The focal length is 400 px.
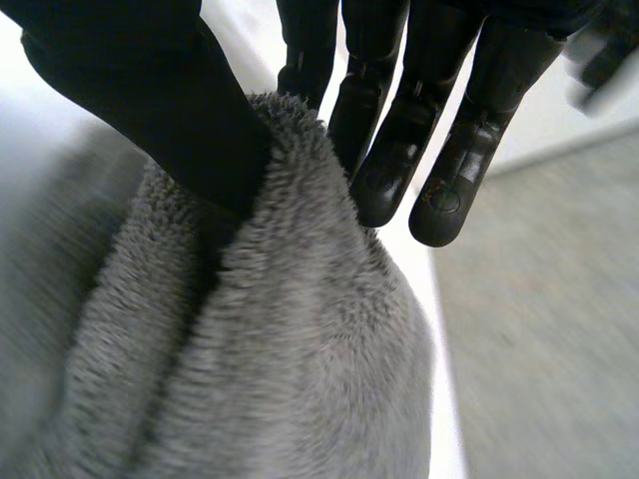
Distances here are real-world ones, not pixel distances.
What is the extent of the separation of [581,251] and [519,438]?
31.9 centimetres

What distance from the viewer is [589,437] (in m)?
0.52

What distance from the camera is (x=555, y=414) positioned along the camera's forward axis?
0.55 m

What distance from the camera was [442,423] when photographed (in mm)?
548

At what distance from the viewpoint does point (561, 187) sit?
73.6 centimetres

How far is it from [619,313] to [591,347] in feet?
0.22

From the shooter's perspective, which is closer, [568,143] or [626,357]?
[626,357]

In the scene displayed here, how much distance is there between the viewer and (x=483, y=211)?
0.80 meters

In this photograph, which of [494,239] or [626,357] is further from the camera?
[494,239]

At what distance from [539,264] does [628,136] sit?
30.8cm

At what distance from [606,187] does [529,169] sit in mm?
142

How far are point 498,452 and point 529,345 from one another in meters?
0.17

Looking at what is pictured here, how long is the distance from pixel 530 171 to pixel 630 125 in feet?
0.60

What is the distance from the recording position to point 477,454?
1.877 feet

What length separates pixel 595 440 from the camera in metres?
0.51

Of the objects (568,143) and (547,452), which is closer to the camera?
(547,452)

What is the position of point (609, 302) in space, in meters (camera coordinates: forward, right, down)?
(0.591, 0.446, 0.101)

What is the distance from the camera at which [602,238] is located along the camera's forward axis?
647 mm

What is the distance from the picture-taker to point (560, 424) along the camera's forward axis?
0.54m

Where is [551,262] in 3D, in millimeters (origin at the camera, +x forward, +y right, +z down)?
(667, 402, 46)

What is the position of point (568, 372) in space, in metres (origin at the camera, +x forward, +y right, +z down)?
(0.569, 0.369, 0.200)
